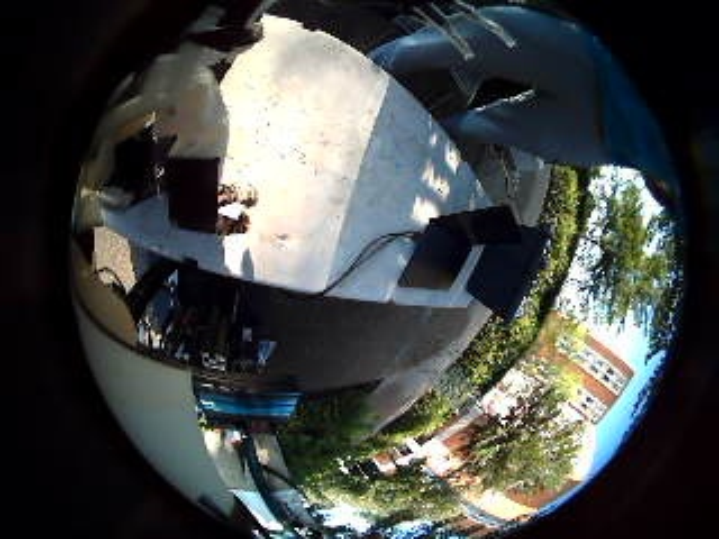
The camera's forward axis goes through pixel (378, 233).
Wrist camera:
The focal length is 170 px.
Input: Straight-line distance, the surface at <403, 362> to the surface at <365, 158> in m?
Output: 2.35 metres.
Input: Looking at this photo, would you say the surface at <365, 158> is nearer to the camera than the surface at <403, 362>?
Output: Yes.
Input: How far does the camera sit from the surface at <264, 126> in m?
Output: 0.23 metres.
